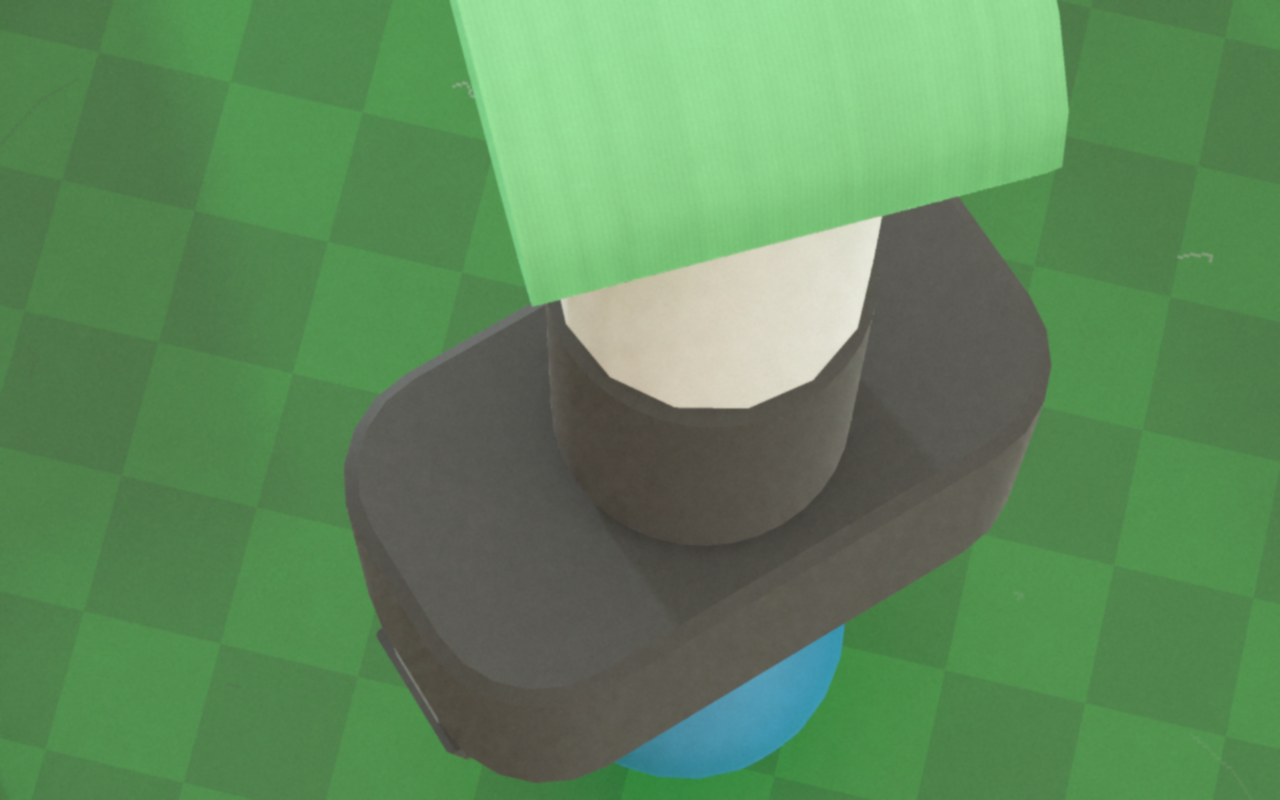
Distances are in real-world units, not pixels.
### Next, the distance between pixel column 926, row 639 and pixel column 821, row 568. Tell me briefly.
That's roughly 8.3 in.

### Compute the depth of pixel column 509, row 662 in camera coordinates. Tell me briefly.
Roughly 16.8 in from the viewpoint.

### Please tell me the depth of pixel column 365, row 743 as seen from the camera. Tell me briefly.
25.3 in.

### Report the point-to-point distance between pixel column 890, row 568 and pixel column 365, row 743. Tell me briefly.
It comes to 8.2 in.

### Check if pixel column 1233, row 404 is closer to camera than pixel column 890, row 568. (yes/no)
No

